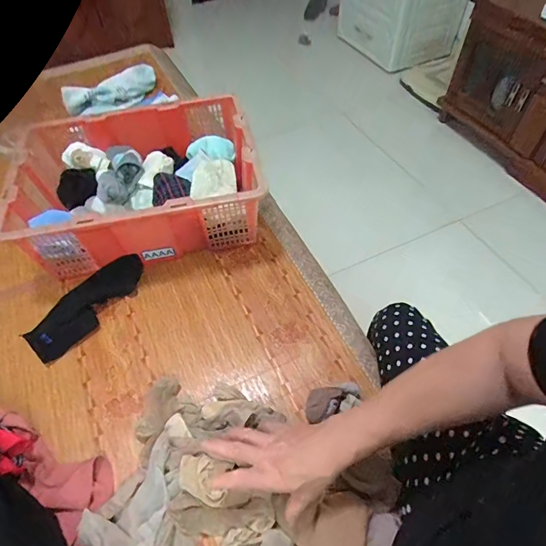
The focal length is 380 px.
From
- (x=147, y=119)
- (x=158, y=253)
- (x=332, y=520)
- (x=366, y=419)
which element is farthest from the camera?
(x=147, y=119)

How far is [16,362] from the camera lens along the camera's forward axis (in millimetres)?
651

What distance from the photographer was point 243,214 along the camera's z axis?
0.709m

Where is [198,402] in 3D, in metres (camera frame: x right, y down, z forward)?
(-0.119, 0.208, 0.604)

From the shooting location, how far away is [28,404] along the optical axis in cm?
60.8

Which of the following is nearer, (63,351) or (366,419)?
(366,419)

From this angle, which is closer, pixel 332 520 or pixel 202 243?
pixel 332 520

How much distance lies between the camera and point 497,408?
1.216ft

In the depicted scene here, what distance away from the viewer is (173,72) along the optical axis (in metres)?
1.201

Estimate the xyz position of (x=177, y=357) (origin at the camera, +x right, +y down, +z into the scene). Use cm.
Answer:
(-16.6, 14.6, 65.6)

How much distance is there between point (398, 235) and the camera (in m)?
1.456

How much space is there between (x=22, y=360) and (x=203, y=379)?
1.046 ft

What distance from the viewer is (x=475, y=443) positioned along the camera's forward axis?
0.468 m

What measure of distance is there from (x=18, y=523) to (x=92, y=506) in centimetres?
10.1

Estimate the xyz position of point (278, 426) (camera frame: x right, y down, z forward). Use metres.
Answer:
(0.006, 0.197, 0.482)

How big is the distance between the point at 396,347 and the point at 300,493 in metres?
0.280

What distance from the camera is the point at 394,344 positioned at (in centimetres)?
61.2

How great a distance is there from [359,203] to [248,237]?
796mm

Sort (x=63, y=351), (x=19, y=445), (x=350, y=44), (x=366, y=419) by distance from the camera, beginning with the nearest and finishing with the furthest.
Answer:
(x=366, y=419) → (x=19, y=445) → (x=63, y=351) → (x=350, y=44)

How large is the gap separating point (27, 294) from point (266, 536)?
60.9 cm

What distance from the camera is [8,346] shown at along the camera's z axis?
0.669 meters

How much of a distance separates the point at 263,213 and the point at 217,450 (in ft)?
1.710

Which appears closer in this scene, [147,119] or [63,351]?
[63,351]
